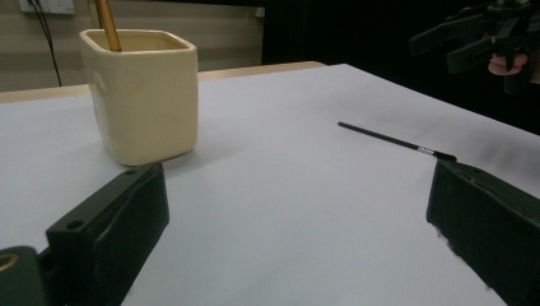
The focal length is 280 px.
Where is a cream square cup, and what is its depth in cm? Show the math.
Location: (142, 78)
Edges: (93, 98), (197, 94)
Size in pixels = sqrt((197 - 93)**2 + (98 - 94)**2) = 104 px
Actual size ~ 8.9 cm
Distance = focal length * actual size / size in pixels = 280 * 8.9 / 104 = 24.0 cm
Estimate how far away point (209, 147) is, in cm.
31.4
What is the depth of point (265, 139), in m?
0.346
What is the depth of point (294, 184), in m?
0.280
